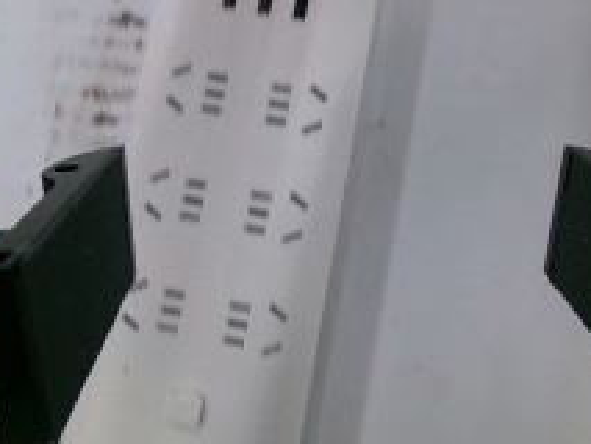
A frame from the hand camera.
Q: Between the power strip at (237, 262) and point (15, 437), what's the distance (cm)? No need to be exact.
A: 15 cm.
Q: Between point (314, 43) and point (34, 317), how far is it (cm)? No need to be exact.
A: 18 cm.
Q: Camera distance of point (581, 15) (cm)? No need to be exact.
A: 26 cm.
